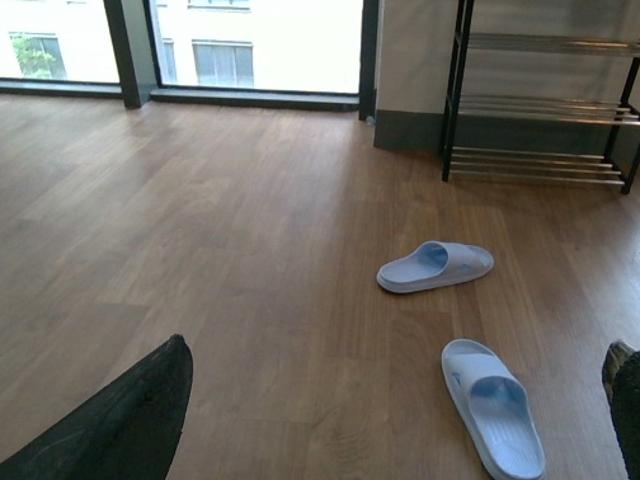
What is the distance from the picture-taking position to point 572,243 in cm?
105.4

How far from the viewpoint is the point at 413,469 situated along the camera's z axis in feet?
2.065

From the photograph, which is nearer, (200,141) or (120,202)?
(120,202)

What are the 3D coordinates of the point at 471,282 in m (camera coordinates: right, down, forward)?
(0.285, 0.080, 0.939)

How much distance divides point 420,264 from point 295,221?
328 millimetres

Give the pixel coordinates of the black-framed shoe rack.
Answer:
(564, 62)

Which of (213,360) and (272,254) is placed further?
(272,254)

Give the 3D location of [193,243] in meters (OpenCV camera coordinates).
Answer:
(-0.263, 0.007, 1.075)

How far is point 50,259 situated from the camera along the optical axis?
1036mm

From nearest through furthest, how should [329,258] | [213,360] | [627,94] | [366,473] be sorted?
[366,473]
[213,360]
[329,258]
[627,94]

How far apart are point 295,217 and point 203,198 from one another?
24.6cm

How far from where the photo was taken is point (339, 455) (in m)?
0.648

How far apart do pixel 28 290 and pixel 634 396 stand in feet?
3.443

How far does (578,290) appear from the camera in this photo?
915 mm

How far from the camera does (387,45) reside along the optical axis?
4.670ft

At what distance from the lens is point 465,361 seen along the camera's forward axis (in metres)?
0.712

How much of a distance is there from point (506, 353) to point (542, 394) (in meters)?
0.086

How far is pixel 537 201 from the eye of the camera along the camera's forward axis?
48.24 inches
